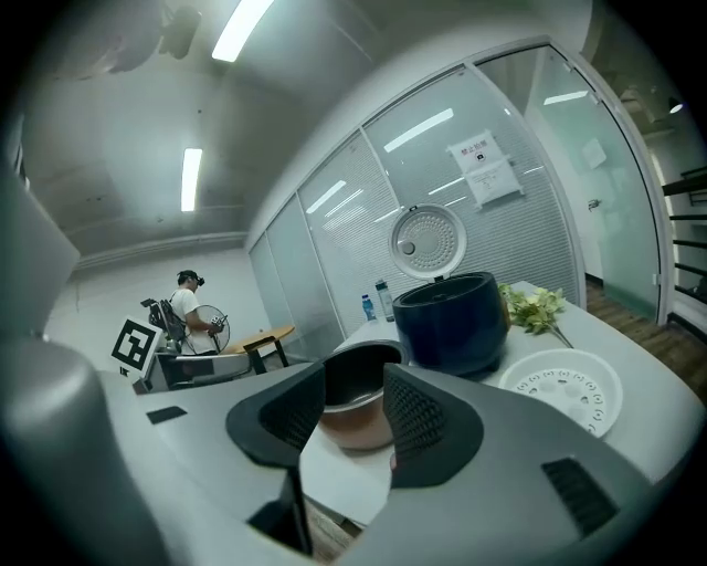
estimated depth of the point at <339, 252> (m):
1.70
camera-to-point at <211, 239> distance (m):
2.65
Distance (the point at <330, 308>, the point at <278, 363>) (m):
1.80
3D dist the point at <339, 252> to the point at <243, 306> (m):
2.64
